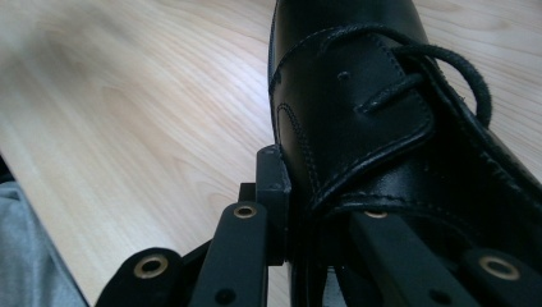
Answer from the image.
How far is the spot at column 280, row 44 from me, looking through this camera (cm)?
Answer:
14.5cm.
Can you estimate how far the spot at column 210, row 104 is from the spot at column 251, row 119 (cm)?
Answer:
4.2cm.
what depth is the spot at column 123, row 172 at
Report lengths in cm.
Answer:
24.4cm.
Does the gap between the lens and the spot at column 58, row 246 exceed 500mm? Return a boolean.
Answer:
False
